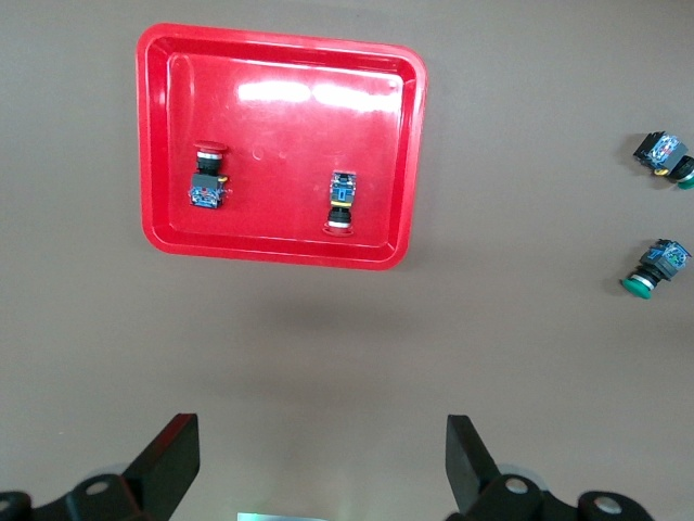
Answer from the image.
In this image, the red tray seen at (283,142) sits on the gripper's left.
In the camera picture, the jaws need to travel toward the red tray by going up.
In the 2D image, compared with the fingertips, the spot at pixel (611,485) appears lower.
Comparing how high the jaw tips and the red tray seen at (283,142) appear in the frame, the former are lower.
